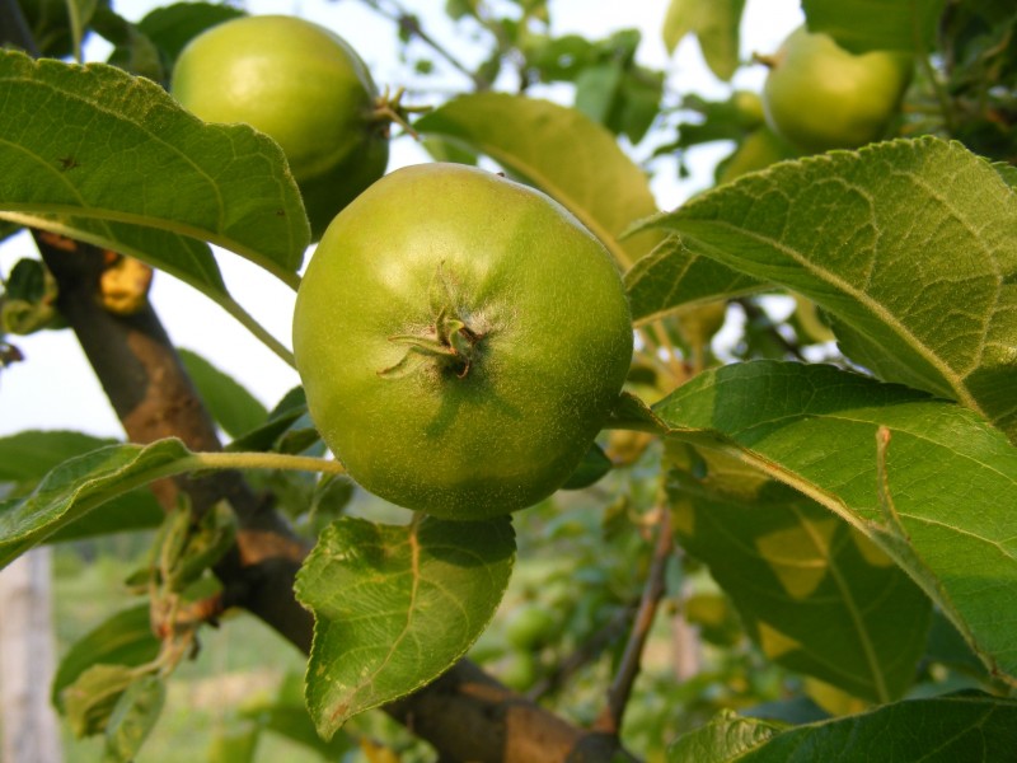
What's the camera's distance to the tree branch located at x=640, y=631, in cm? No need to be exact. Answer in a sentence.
The tree branch located at x=640, y=631 is at a depth of 37 centimetres.
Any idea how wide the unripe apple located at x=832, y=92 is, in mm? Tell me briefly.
The unripe apple located at x=832, y=92 is roughly 42 millimetres across.
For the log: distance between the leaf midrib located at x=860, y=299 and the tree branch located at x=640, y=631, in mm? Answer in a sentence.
The distance from the leaf midrib located at x=860, y=299 to the tree branch located at x=640, y=631 is 156 millimetres.
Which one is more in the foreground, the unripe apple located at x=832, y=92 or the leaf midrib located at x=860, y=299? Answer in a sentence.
Out of the unripe apple located at x=832, y=92 and the leaf midrib located at x=860, y=299, closest to the camera is the leaf midrib.
